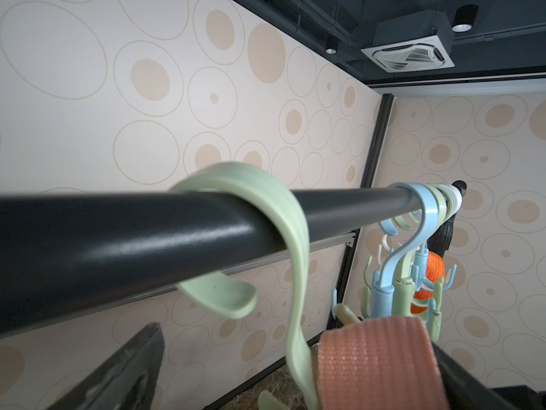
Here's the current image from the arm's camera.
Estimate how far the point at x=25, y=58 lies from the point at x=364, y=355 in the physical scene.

roughly 461 mm

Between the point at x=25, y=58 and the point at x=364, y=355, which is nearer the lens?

the point at x=364, y=355

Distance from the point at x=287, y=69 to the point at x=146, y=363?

roughly 588 mm

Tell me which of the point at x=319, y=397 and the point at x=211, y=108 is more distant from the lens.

the point at x=211, y=108

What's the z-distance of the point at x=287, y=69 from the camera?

roughly 545 mm

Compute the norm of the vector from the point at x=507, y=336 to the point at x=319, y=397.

roughly 883 mm

